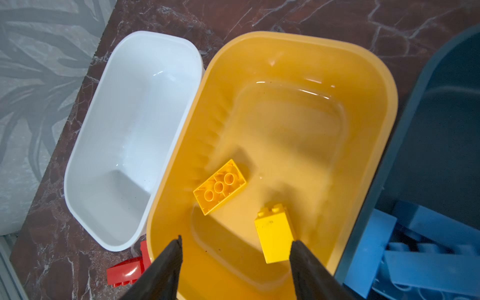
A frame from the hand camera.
Question: If the yellow lego seen at (272, 221) and the marble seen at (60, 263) were slid sideways until both sat on one line of sight from the camera, which would block the view of the other, the marble or the yellow lego seen at (272, 221)?
Answer: The yellow lego

Question: Which side of the yellow lego seen at (272, 221) is the inner side, facing the marble, in the image, right or left?
Answer: Left

Question: Suppose scene points in front of the lens get negative z values. Which object's z is the minimum of the two, the yellow lego seen at (272, 221) or the marble?
Answer: The marble

Question: If a finger tracing straight across the picture must touch the yellow lego seen at (272, 221) before the marble, does it start from the right or left?
Answer: Right

